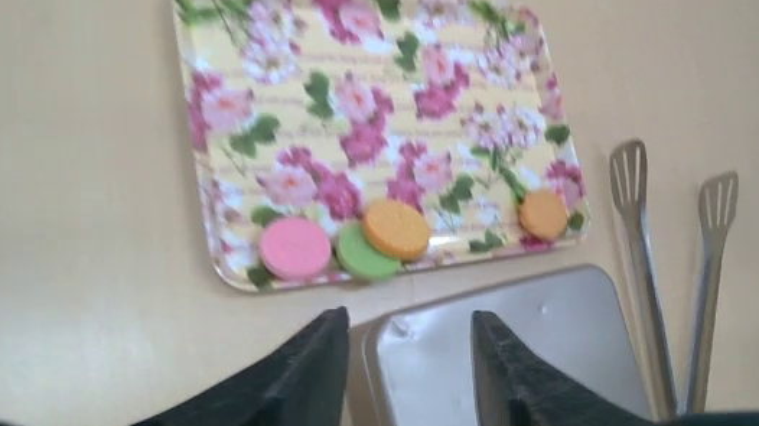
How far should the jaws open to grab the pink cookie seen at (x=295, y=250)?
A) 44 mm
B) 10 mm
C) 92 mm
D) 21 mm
A
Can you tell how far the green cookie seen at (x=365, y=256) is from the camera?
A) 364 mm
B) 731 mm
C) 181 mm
A
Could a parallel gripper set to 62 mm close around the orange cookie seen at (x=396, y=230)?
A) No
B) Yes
B
